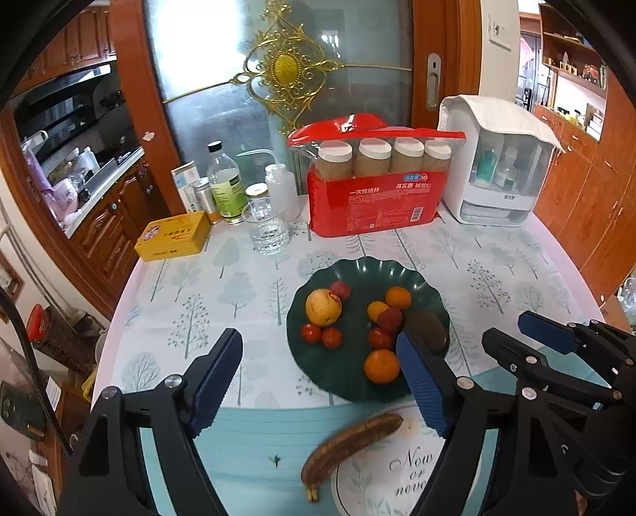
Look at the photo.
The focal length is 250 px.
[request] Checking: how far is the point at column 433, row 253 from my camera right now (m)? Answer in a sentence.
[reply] The point at column 433, row 253 lies at roughly 0.447 meters from the camera.
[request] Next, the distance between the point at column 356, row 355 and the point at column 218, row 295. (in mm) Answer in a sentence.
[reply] The actual distance between the point at column 356, row 355 and the point at column 218, row 295 is close to 262 millimeters.
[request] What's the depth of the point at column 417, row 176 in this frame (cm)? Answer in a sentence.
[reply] The camera sees the point at column 417, row 176 at a depth of 39.3 centimeters.
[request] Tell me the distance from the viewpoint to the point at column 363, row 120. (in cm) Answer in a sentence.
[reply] In camera coordinates, the point at column 363, row 120 has a depth of 33.9 centimeters.
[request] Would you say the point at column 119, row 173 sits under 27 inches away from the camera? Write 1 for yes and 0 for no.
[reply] 0
